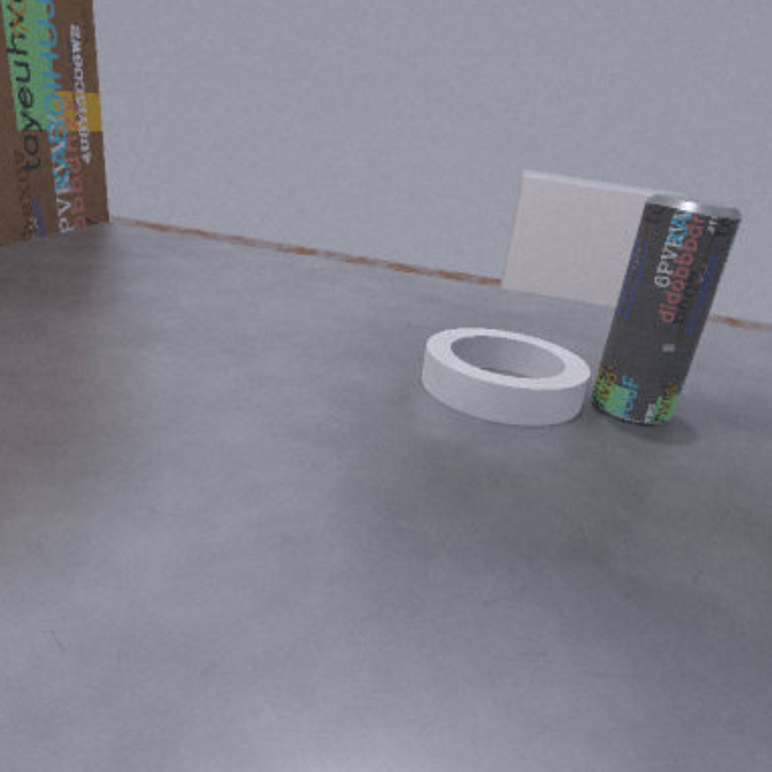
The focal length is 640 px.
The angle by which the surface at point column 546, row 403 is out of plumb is 0 deg.
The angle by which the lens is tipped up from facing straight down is 67 deg.
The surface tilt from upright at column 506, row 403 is 0 deg.
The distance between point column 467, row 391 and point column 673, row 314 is 5.0 in.
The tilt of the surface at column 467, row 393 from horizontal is 90 deg.
